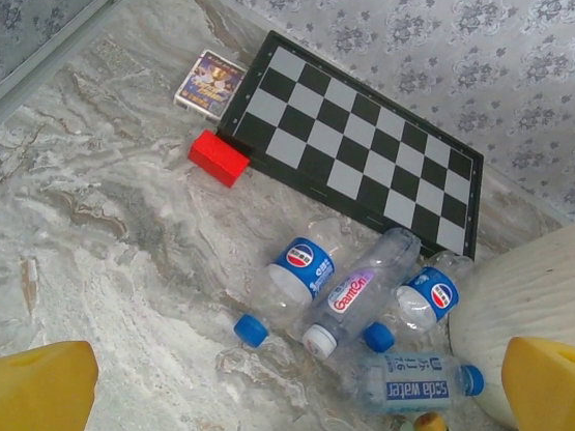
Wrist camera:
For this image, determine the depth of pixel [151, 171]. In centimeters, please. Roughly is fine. 44 centimeters
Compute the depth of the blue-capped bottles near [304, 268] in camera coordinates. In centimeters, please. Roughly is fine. 40 centimeters
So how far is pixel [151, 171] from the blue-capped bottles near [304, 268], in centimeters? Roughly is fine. 20 centimeters
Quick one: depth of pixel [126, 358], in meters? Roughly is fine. 0.37 meters
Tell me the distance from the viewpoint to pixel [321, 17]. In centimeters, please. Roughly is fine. 58 centimeters
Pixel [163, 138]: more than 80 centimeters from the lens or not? no
